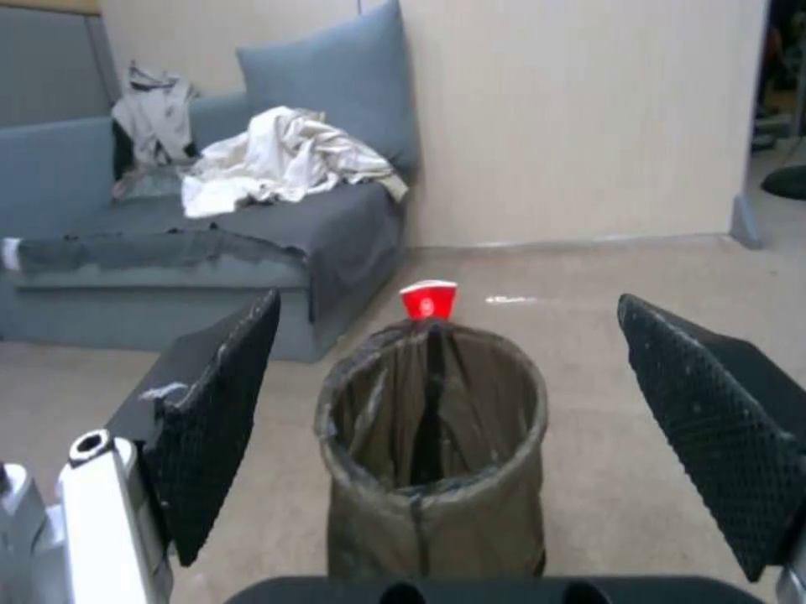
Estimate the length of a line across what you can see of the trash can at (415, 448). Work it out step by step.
Actual size ≈ 20.9 cm
Edges: (322, 449), (540, 448)
Size in pixels = √((540 − 322)² + (449 − 448)²) = 218 px
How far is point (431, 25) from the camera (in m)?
1.446
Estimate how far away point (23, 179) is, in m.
1.447
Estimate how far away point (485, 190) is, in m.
1.562
